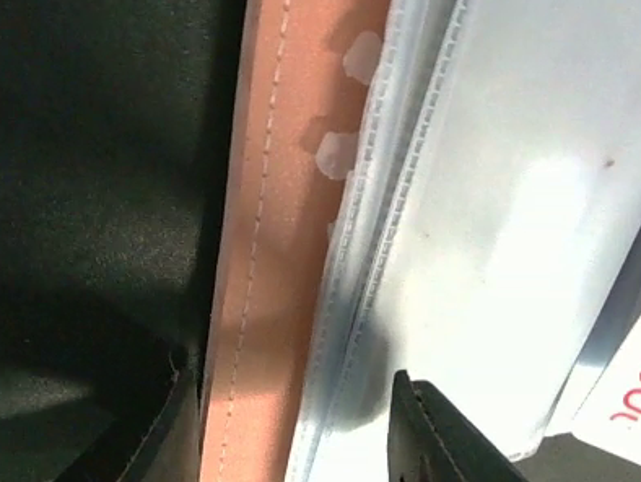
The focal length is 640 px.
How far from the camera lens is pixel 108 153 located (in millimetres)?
74

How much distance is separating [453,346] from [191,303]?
4.3cm

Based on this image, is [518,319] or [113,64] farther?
[518,319]

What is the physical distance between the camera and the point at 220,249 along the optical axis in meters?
0.084

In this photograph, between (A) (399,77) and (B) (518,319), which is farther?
(B) (518,319)

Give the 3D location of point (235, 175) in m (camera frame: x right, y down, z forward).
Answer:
(-0.011, -0.008, 0.079)

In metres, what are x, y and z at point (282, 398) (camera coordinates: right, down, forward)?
(-0.006, 0.024, 0.099)

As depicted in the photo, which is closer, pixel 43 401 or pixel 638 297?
pixel 43 401

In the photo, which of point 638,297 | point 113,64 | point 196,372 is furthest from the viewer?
point 638,297

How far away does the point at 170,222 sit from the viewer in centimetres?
8.2

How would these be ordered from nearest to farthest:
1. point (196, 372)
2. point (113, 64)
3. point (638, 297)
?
point (113, 64) < point (196, 372) < point (638, 297)

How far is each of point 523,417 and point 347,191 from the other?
0.067m

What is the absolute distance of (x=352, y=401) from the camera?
10.1 centimetres

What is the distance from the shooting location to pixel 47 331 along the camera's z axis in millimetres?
80

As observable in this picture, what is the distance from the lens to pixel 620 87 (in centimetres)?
9.7

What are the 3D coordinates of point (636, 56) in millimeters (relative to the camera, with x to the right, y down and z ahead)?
(47, -28, 95)

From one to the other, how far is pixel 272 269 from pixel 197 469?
34mm

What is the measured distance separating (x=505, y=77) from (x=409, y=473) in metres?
0.053

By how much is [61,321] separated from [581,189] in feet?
0.263

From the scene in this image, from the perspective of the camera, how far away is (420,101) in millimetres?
81

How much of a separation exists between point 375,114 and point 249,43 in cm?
1.8

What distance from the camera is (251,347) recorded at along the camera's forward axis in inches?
3.59

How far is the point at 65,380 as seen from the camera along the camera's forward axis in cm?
8.5
